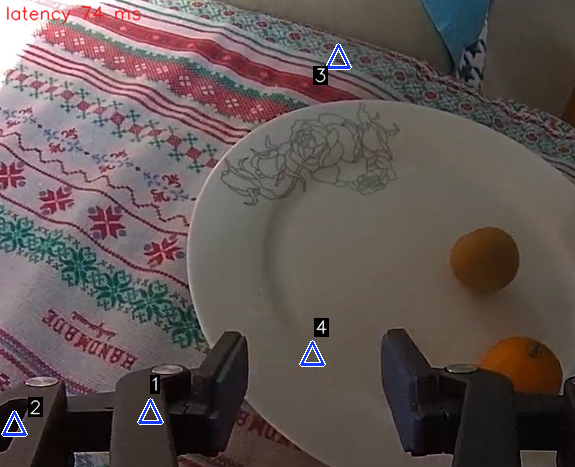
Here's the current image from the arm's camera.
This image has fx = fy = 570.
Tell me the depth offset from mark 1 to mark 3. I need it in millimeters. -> 225 millimeters.
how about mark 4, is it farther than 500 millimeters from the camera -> No.
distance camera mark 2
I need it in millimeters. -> 86 millimeters.
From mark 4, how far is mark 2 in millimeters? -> 133 millimeters.
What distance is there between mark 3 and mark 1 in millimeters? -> 265 millimeters.
